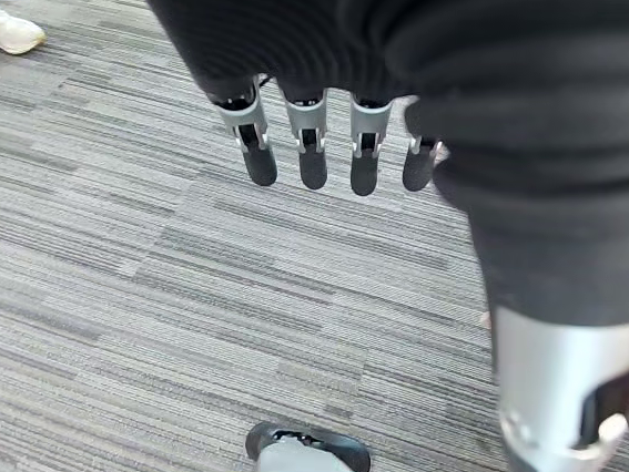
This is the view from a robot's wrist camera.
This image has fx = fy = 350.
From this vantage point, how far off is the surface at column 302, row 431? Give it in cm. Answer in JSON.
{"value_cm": 45}
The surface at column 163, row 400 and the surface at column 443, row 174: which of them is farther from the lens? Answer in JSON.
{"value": "surface at column 163, row 400"}
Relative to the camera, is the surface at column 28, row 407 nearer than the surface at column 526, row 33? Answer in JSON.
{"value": false}
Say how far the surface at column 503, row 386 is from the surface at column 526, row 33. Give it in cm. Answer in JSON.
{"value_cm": 6}
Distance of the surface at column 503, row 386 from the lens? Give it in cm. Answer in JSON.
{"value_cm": 7}
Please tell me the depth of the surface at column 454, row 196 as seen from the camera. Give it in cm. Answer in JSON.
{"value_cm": 6}
